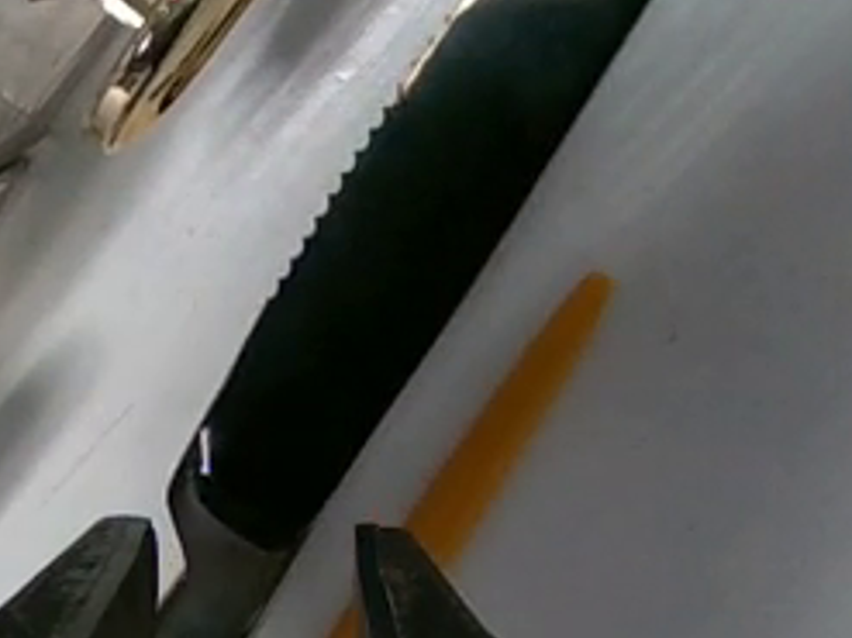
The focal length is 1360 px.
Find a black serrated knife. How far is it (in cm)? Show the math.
Position in the image: (419, 215)
Edges: (363, 148), (500, 234)
Span in pixels = √((500 − 363)² + (234 − 148)²) = 162 px
Actual span ≈ 1.9 cm
Distance = focal length × actual span ÷ span in pixels = 1360 × 1.9 ÷ 162 = 16.0 cm
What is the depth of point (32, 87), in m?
0.141
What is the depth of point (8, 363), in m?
0.178
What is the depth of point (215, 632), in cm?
18.4
